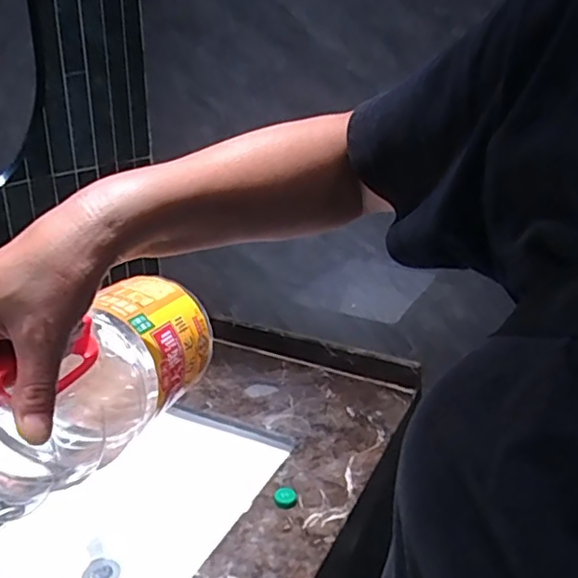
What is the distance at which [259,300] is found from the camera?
1.024 m

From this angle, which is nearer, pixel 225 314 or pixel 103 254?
pixel 103 254

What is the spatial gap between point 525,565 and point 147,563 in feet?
2.560

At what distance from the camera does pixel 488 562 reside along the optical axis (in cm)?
21.0

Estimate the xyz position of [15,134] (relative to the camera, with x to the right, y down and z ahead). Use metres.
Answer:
(-0.551, -0.311, 1.166)

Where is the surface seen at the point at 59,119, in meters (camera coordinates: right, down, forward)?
(-0.334, -0.246, 0.841)

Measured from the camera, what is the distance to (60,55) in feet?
2.681

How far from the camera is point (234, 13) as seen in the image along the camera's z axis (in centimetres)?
84.9

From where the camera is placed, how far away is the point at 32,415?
30.2 centimetres

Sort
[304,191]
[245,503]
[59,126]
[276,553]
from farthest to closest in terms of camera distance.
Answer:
[245,503] → [59,126] → [276,553] → [304,191]

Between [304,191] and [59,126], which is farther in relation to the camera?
[59,126]

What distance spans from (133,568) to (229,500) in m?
0.173

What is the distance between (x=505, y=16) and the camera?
275 millimetres

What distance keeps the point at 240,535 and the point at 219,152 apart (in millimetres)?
492

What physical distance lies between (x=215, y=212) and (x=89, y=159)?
2.085ft

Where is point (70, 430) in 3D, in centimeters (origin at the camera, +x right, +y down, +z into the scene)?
(-15.0, 9.7, 39.8)

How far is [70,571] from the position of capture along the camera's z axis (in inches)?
32.26

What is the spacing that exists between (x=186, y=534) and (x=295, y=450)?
231 millimetres

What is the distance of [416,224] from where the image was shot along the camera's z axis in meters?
0.345

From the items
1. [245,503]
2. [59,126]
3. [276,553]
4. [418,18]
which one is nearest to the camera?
[276,553]

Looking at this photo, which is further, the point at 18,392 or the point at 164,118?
the point at 164,118

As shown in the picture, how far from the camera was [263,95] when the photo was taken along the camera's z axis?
2.902 ft

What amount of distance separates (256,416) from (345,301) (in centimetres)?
23.9
